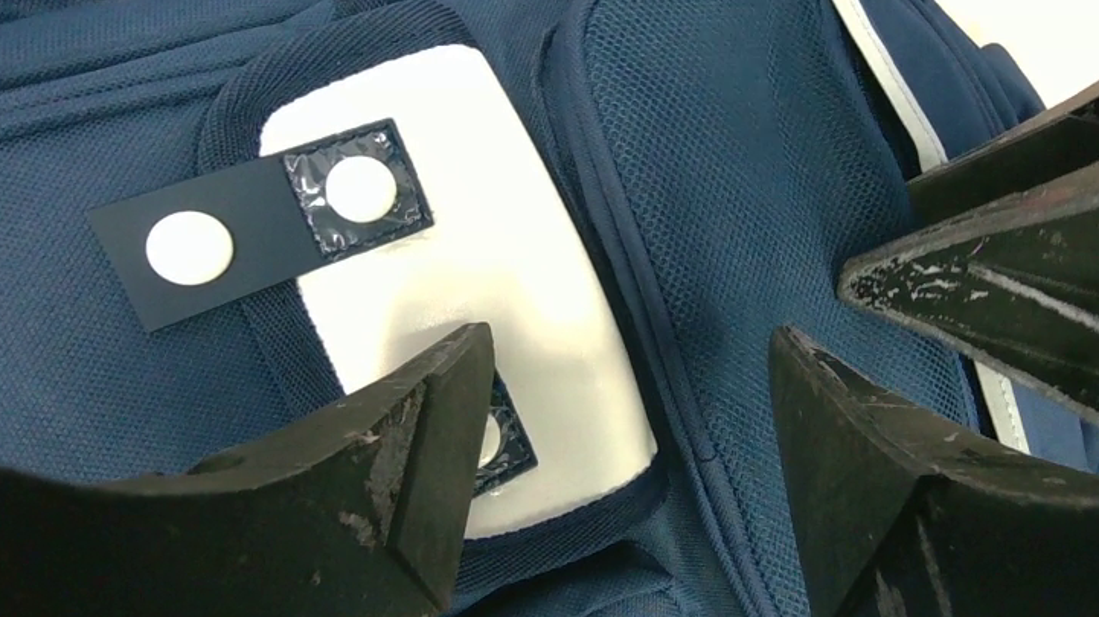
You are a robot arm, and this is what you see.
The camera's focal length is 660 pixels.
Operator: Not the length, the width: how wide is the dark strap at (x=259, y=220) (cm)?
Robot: Best guess: 2.4 cm.
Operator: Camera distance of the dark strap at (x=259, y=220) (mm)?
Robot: Around 128 mm.
